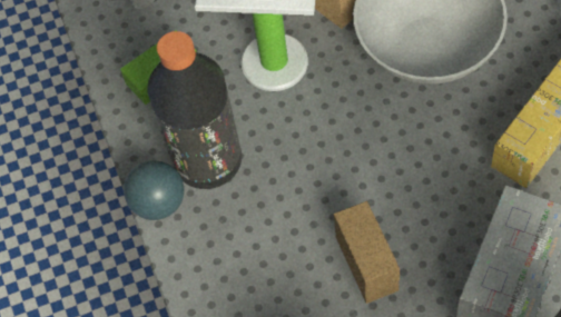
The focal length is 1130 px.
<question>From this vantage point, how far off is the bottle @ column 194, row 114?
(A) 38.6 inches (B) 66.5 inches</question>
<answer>A</answer>
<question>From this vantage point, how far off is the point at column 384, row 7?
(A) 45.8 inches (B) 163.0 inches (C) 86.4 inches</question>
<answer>A</answer>
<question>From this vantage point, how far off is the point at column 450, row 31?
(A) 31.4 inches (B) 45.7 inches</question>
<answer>B</answer>
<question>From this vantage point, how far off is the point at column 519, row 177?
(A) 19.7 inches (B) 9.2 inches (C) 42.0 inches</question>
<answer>C</answer>
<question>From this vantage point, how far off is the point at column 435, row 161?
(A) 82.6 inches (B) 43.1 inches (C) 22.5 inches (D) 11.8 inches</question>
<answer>B</answer>
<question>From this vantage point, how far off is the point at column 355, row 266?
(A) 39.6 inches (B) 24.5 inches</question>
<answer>A</answer>
